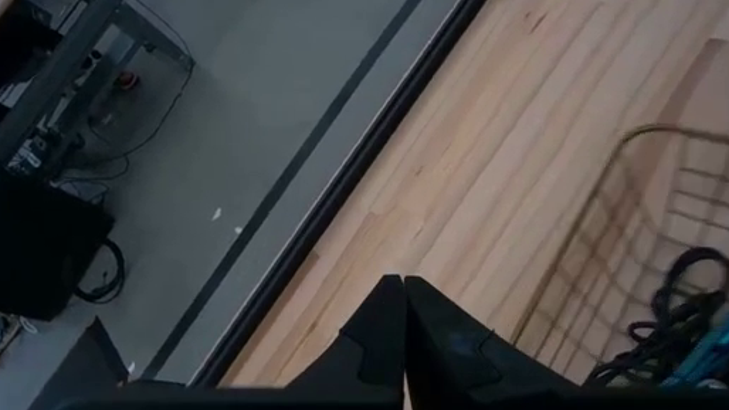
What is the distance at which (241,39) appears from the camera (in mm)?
2580

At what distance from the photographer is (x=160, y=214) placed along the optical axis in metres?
2.235

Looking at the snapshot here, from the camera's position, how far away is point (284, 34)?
2.390 m

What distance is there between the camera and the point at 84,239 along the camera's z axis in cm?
230.3

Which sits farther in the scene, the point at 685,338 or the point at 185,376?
the point at 185,376

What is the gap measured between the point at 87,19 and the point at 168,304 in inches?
57.84

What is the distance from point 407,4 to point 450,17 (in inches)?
61.95

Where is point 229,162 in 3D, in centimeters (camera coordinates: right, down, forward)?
(-62.9, -19.5, 214.1)

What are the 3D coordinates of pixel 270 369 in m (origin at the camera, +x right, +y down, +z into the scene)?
(-0.106, 0.186, 0.509)

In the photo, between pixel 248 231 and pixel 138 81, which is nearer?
pixel 248 231

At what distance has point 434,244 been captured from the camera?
0.476 m

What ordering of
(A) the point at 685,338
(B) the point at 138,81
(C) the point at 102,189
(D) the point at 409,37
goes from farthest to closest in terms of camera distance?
(B) the point at 138,81
(C) the point at 102,189
(D) the point at 409,37
(A) the point at 685,338

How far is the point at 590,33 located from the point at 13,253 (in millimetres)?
2461

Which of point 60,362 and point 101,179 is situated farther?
point 101,179

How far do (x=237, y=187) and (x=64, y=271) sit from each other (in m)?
1.018

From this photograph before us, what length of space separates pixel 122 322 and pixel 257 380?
1.837 m

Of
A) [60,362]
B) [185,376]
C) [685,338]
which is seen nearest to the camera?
[685,338]

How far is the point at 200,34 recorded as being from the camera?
2.821 metres

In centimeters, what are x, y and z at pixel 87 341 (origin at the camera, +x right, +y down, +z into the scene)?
(-129.8, 63.8, 210.9)

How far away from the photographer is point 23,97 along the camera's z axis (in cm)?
225.6

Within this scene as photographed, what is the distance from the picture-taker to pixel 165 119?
8.521 ft

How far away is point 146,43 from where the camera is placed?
101.74 inches

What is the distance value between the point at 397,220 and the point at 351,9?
194.9cm
